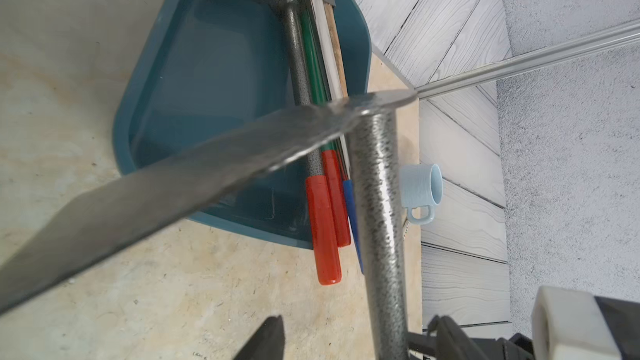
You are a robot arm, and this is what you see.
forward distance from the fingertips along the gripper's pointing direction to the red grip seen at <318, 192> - 179 mm
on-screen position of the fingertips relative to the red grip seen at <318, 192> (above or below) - Below
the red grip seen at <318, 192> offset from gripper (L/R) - Left 36 mm
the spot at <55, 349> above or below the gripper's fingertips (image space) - Below
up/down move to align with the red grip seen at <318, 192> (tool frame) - Down 52 mm
